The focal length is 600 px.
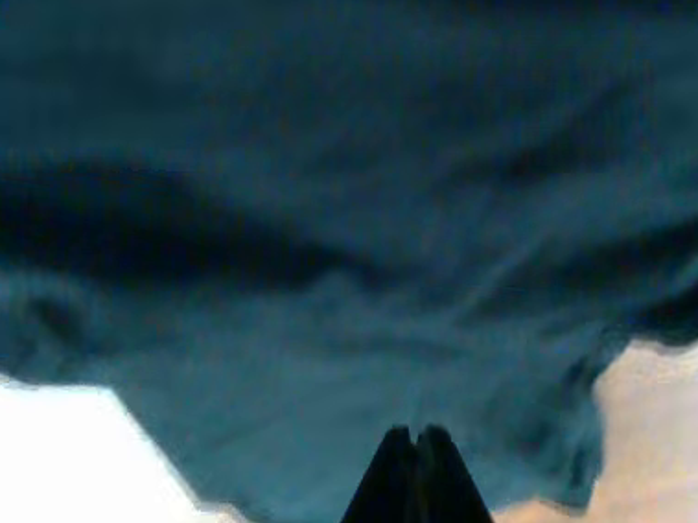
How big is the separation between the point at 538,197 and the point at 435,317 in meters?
0.048

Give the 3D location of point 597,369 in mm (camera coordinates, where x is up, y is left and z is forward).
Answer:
(-35, -81, 188)

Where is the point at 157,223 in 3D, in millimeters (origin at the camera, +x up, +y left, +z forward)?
(10, 47, 156)

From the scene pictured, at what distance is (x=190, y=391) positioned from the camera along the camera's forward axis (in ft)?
0.635

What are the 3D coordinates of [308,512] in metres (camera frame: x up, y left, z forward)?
(-0.098, 0.015, 0.238)

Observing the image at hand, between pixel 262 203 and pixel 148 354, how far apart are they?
6.4 cm

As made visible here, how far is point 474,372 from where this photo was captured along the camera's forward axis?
7.43 inches

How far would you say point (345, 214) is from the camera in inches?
6.00

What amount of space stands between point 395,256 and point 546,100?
56 millimetres

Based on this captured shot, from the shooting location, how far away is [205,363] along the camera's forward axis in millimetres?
186

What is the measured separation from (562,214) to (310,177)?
2.59 inches

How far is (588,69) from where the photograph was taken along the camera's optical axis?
12.7 centimetres

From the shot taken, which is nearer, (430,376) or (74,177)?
(74,177)

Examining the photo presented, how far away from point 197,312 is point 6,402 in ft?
0.238

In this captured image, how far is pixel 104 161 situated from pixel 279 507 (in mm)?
151

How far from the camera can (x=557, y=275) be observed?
16.4 cm

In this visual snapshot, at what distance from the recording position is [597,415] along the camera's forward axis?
0.668ft

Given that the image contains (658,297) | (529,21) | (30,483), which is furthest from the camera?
(30,483)

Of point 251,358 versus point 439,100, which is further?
point 251,358

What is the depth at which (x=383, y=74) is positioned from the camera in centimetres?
13.0

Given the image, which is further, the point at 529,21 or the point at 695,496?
the point at 695,496

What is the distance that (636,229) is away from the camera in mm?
154

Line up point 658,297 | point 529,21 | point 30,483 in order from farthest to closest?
point 30,483
point 658,297
point 529,21
